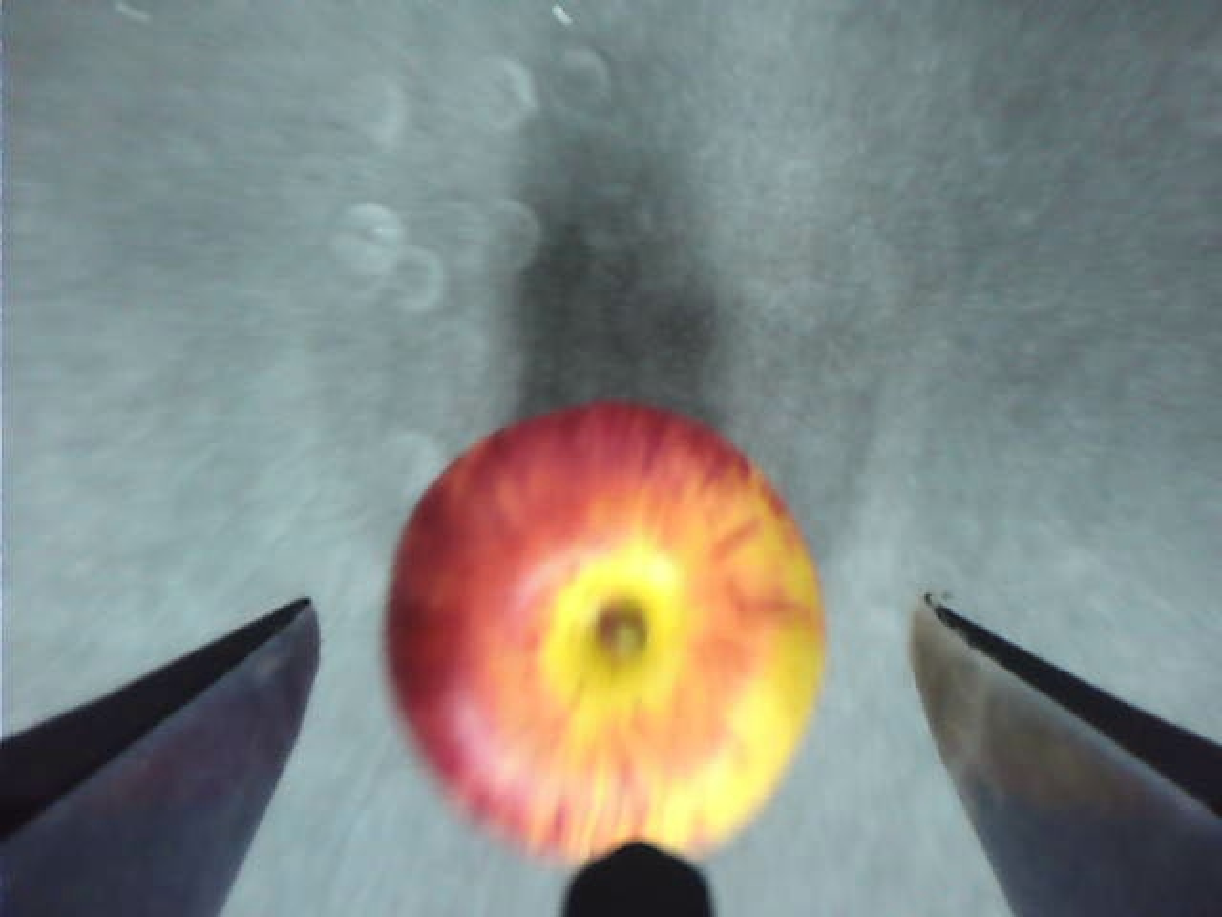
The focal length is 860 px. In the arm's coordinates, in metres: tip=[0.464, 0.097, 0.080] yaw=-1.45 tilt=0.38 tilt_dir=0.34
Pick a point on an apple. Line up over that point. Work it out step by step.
Apple: pixel (604, 610)
Spot straight below the gripper: (625, 621)
Error right in the image ≈ -0.004 m
Error up in the image ≈ 0.002 m
Image right, in the arm's axes = (cos(yaw), sin(yaw)) = (cos(-1.45), sin(-1.45)) = (0.121, -0.993)
Image up, in the arm's axes = (-sin(yaw), cos(yaw)) = (0.993, 0.121)
Move = error right × image right + error up × image up = -0.004 × (0.121, -0.993) + 0.002 × (0.993, 0.121) = (0.002, 0.004) m
Goal = tip + move = (0.464, 0.097) + (0.002, 0.004) = (0.466, 0.101) m
Length of the move = √(0.002² + 0.004²) = 0.004 m
Lined up already (within 0.02 m)? 0.004 < 0.02, so yes
